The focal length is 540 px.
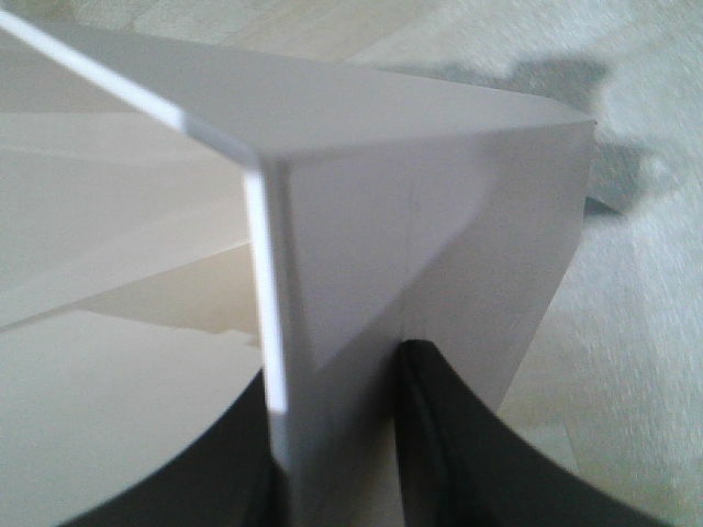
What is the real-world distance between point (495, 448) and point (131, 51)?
0.277 ft

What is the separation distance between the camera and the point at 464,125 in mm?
114

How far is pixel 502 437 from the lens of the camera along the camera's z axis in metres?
0.07

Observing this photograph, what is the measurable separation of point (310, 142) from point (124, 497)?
1.90 inches

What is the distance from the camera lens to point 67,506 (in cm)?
25.3

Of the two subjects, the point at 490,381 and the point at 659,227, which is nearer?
the point at 490,381

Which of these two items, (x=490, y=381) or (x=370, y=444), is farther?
(x=490, y=381)

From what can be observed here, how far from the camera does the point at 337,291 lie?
0.08 meters

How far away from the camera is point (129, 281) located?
42.3 centimetres

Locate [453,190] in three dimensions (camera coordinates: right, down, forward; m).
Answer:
(0.020, -0.011, 0.109)

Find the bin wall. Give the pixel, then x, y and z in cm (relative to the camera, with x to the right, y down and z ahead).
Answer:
(417, 198), at (1.1, -0.8, 9.5)

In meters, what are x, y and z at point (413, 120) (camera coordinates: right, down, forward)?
(0.012, -0.024, 0.105)

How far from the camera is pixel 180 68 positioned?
9.0 cm

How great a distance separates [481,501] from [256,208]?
4.1 centimetres

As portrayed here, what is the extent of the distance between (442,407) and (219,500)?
0.114ft

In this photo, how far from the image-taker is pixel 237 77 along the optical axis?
0.318ft

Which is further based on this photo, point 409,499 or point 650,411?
point 650,411

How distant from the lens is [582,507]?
0.193 feet
